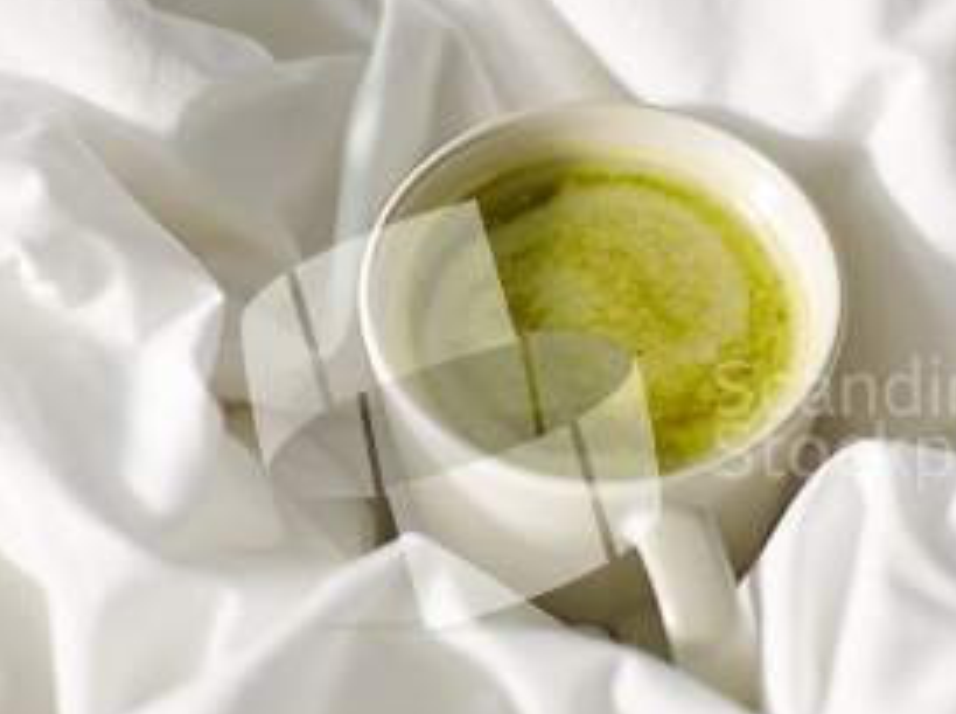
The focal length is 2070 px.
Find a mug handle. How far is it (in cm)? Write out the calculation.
Position in the image: (702, 603)
Opposite edges: (663, 509), (751, 708)
Size in pixels = √((751 - 663)² + (708 - 509)²) = 218 px
Physical size ≈ 3.6 cm
Distance from the camera = focal length × physical size / size in pixels = 2070 × 3.6 / 218 = 34.2 cm
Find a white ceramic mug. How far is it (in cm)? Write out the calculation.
Position in the image: (604, 505)
Opposite edges: (562, 106), (681, 666)
Size in pixels = √((681 - 562)² + (666 - 106)²) = 573 px
Physical size ≈ 10.0 cm
Distance from the camera = focal length × physical size / size in pixels = 2070 × 10.0 / 573 = 36.1 cm
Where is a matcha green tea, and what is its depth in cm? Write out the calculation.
Position in the image: (649, 292)
Opposite edges: (488, 183), (793, 386)
Size in pixels = √((793 - 488)² + (386 - 183)²) = 366 px
Physical size ≈ 7.0 cm
Distance from the camera = focal length × physical size / size in pixels = 2070 × 7.0 / 366 = 39.6 cm
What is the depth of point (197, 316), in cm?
35.7
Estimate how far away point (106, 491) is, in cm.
34.3
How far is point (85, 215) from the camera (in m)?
0.359
